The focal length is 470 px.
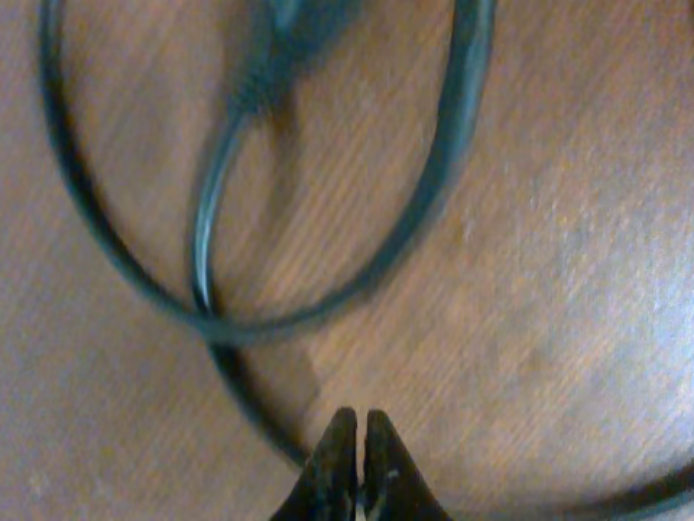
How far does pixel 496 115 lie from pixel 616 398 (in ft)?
0.244

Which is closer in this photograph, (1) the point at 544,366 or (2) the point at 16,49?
(1) the point at 544,366

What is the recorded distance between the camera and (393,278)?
120 millimetres

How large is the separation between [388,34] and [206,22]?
0.051 metres

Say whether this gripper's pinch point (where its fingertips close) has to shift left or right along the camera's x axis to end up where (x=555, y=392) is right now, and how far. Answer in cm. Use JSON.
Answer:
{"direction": "right", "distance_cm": 4.8}

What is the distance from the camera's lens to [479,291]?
4.56 inches

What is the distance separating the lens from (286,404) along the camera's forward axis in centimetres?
12.7

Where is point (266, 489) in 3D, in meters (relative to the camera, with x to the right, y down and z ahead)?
(-0.022, 0.063, 0.129)

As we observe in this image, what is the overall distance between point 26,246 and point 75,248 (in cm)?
1.7

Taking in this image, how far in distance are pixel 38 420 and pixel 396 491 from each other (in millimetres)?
131

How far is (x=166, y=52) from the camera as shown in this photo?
0.433 ft

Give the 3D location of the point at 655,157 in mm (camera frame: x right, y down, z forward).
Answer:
(73, -24, 107)

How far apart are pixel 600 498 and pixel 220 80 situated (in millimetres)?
145

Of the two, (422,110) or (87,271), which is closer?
(422,110)

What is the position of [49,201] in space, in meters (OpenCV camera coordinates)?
(-0.088, -0.017, 0.141)

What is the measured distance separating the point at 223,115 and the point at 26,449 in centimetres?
11.7

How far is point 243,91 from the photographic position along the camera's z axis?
0.417ft

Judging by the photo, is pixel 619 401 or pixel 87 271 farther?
pixel 87 271

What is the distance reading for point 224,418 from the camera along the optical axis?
0.131m

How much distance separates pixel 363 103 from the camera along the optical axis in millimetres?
121

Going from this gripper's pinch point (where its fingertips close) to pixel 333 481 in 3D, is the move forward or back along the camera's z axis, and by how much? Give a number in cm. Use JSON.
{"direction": "back", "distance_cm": 3.1}

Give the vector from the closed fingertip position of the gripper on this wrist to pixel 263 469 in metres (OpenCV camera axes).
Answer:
(-0.026, 0.023, 0.034)

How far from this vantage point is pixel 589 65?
10.9 cm

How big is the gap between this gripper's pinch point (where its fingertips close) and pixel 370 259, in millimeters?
44

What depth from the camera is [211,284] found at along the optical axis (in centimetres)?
13.1
